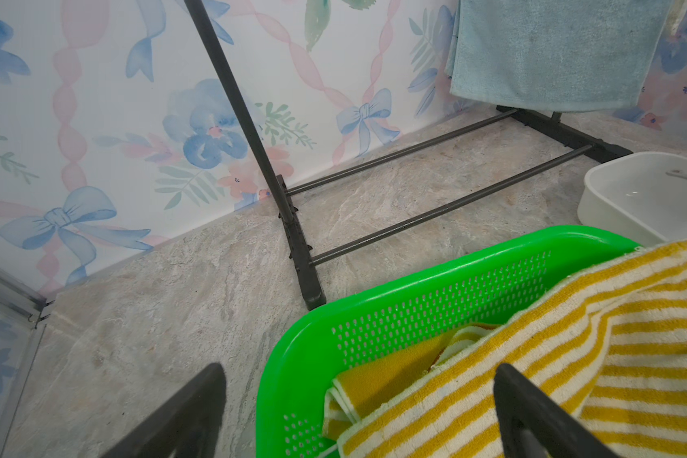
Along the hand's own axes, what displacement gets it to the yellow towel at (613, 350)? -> 8.7 inches to the right, 4.6 inches down and 4.1 inches forward
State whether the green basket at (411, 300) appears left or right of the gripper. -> right
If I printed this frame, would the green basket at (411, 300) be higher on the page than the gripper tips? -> yes
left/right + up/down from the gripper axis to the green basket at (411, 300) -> 1.8 inches to the right and 4.0 inches down
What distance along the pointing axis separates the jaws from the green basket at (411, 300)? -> 5.7 inches
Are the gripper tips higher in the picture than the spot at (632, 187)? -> no
